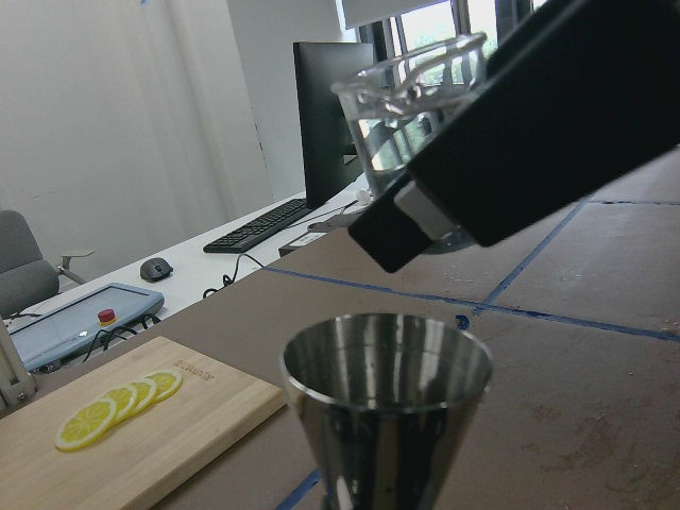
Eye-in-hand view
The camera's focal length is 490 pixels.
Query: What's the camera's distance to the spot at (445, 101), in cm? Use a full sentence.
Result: The range from the camera to the spot at (445, 101) is 11.9 cm.
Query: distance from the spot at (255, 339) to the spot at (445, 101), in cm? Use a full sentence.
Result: Measured point to point, the spot at (255, 339) and the spot at (445, 101) are 51.8 cm apart.
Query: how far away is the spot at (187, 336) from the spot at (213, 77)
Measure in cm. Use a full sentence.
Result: Going straight from the spot at (213, 77) to the spot at (187, 336) covers 201.8 cm.
